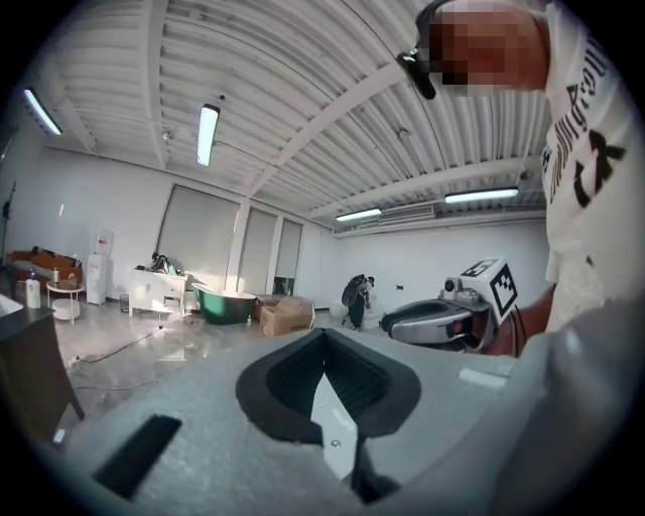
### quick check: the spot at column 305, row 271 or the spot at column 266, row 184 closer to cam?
The spot at column 266, row 184

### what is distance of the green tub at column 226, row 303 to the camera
Around 247 centimeters

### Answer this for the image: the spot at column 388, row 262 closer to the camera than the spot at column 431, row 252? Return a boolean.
False

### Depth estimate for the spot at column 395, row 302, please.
Around 380 centimeters

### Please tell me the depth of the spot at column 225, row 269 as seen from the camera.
Around 324 centimeters

